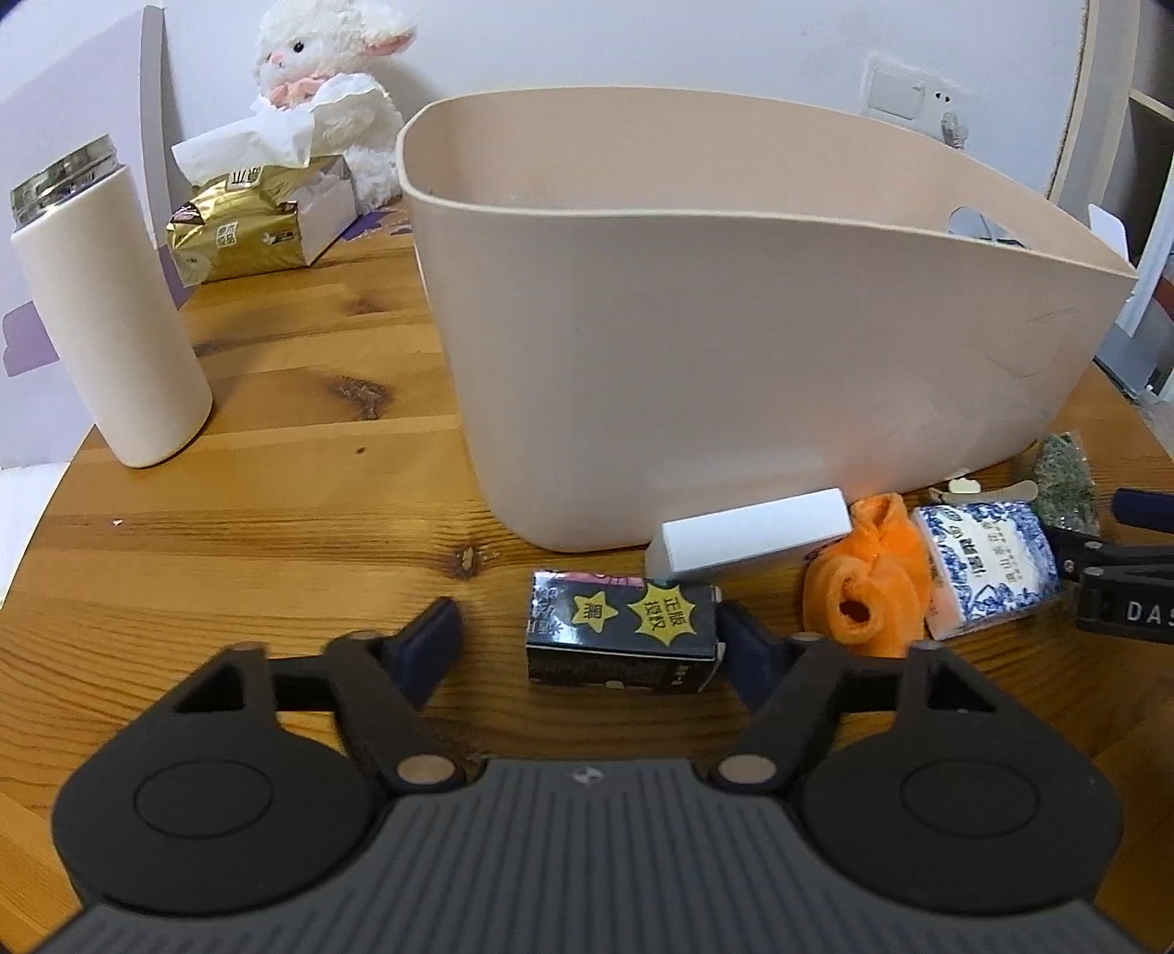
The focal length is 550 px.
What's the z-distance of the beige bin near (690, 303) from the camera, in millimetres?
103 mm.
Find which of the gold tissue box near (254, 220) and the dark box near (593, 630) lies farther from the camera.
The gold tissue box.
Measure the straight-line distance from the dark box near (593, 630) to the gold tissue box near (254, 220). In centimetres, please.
38.3 cm.
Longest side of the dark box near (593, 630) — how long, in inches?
2.0 in.
